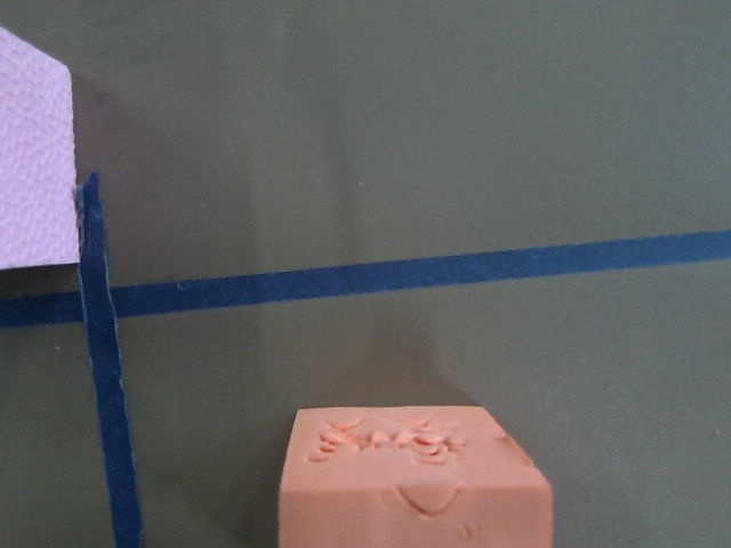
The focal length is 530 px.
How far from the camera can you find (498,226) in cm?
17.5

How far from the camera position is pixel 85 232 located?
0.547 feet

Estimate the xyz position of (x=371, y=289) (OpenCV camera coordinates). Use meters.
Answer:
(0.002, 0.004, 0.174)

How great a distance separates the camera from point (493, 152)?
0.570 feet

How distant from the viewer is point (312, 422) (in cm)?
16.1

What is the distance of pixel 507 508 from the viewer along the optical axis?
118 mm

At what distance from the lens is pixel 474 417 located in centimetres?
16.8

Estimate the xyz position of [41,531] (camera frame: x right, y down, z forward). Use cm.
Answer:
(-10.6, 8.3, 17.2)

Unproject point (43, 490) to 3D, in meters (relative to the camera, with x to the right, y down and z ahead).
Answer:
(-0.104, 0.069, 0.171)

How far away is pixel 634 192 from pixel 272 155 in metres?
0.120

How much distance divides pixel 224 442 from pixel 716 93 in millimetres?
201

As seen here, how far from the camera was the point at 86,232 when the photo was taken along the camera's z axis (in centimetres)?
16.7

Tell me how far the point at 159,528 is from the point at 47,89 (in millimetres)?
140

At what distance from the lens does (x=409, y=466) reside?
0.422ft

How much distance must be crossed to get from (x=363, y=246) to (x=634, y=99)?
0.334ft

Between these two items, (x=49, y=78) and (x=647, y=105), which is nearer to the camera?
(x=49, y=78)

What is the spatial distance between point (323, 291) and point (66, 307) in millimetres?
81

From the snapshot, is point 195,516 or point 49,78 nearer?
point 49,78

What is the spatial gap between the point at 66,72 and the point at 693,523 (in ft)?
0.842

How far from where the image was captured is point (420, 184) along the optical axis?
0.173 meters
